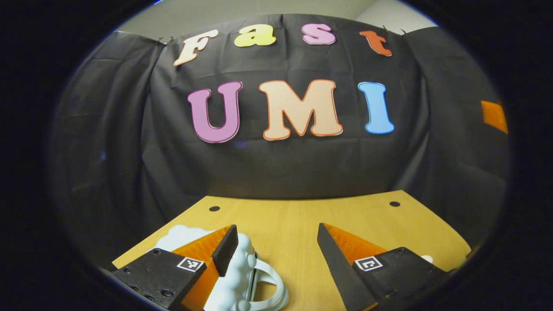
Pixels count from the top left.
**Question:** Quick one: depth of the point at (300,134)? Reply in plain English.
**Answer:** Approximately 25.5 in.

**Question:** Now find how far the point at (382,241) is from the point at (357,156). Reply in plain English.
**Answer:** ~17.1 in

**Question:** Guess how far the point at (161,166) is from the lens. Reply in plain English.
**Answer:** It's about 29.9 in away.

**Question:** hey which is further back, the point at (382,241) or the point at (214,208)
Reply in plain English.
**Answer:** That would be the point at (214,208).

**Question:** What's the straight distance from the point at (300,134) over to the point at (291,186)? Reply in plain English.
**Answer:** Somewhere around 10.8 in.

**Question:** Guess how far the point at (291,186) is from the lens. Reply in plain English.
**Answer:** Roughly 28.0 in.

**Question:** What's the length of the vector from the point at (214,208) to the point at (161,166)? Reply in plain English.
**Answer:** Around 18.9 in.

**Question:** How far away from the viewer does the point at (357,156) sit? Reply in plain English.
**Answer:** 25.1 in.

